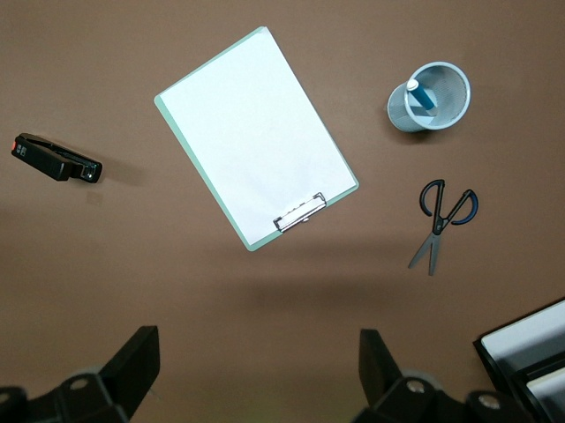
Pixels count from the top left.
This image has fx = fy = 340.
For the clipboard, the width is 22 cm.
The Euclidean distance from the black stapler at column 55, row 159 to the clipboard at column 256, row 132 measures 31 cm.
Along the camera's viewing axis, the black stapler is 51 cm out.
